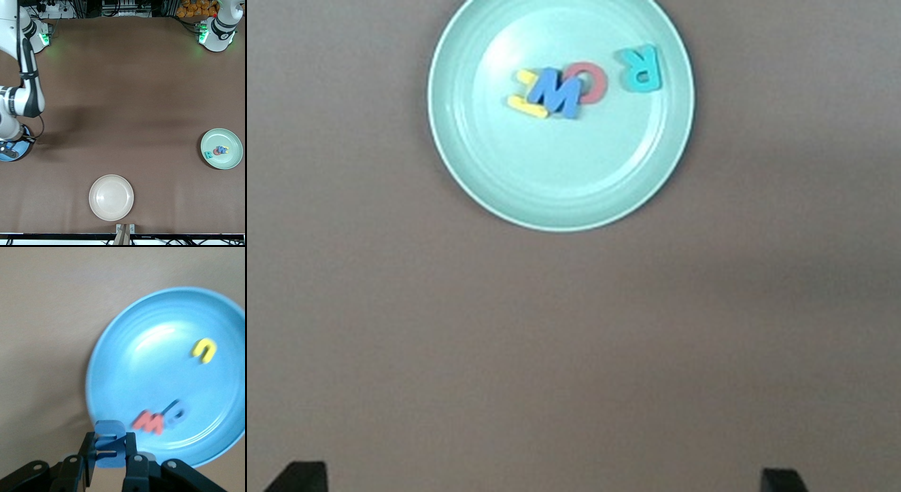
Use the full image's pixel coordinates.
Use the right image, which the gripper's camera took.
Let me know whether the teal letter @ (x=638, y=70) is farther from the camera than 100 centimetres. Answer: No
